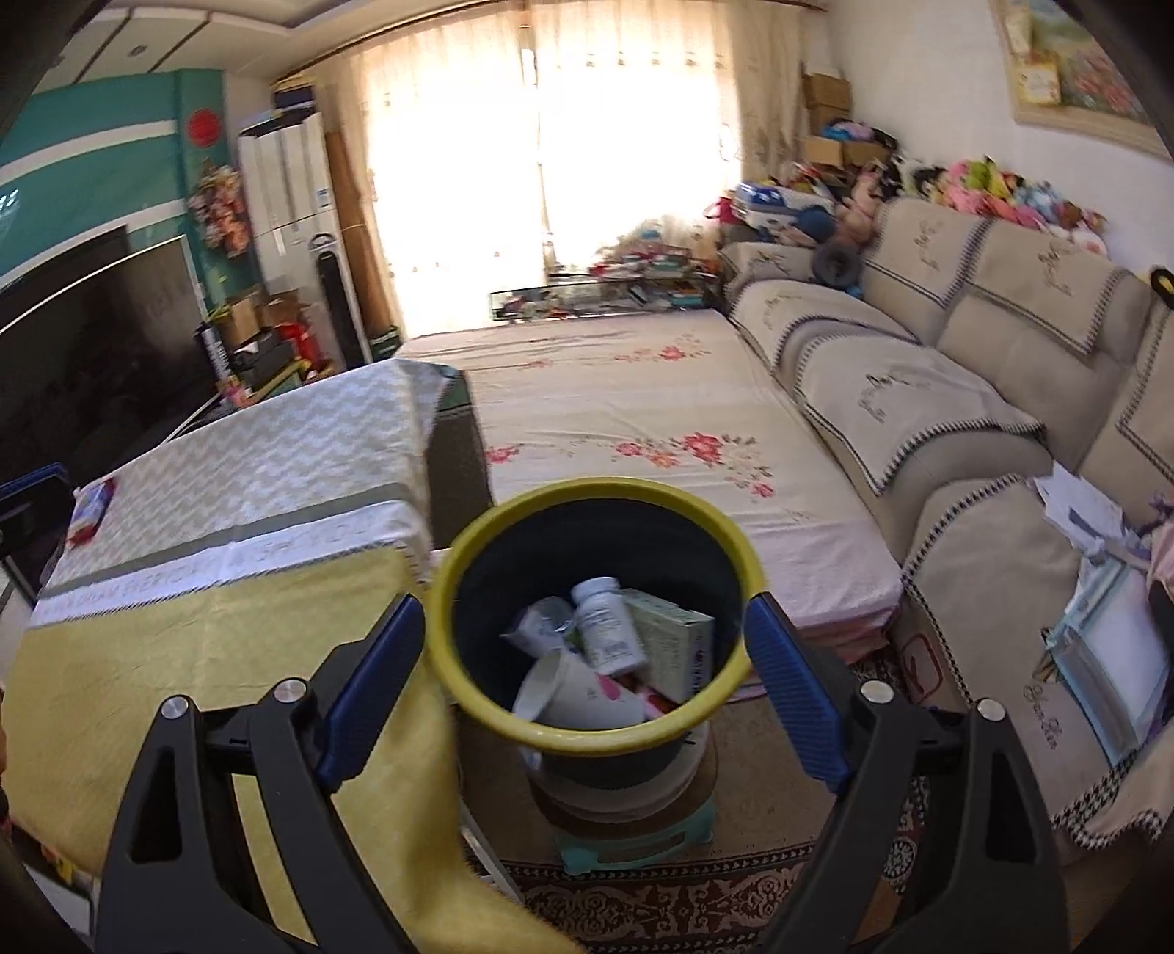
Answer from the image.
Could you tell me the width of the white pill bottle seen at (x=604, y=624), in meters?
0.048 m
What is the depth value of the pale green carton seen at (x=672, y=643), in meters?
0.337 m
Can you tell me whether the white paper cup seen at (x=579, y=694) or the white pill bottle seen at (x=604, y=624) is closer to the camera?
the white paper cup
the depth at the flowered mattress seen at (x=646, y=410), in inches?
57.2 in
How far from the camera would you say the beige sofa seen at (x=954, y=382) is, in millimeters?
846 mm
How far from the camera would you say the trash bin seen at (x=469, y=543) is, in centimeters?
34.2 cm
